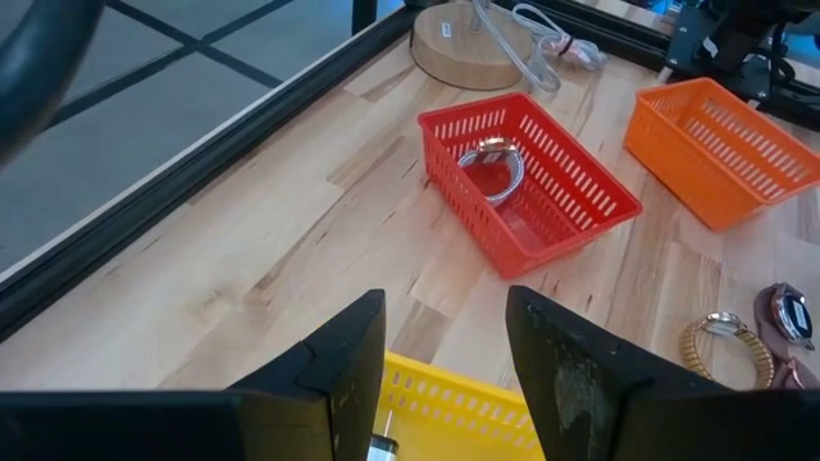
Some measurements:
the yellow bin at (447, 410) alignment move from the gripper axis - 0.9 centimeters to the right / 11.5 centimeters down
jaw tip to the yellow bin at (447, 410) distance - 14.4 centimeters
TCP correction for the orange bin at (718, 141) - 30.1 centimeters to the right / 0.1 centimeters up
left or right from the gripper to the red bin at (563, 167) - right
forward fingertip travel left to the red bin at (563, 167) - 25.5 centimeters
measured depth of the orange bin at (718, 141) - 42.0 centimeters
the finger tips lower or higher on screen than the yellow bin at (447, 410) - higher
